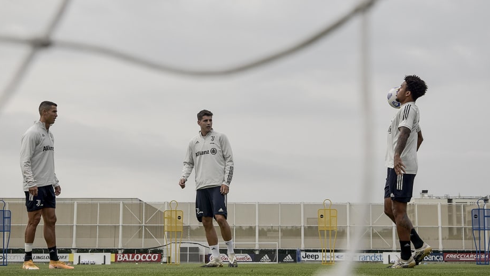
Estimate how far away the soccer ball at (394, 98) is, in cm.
643.8
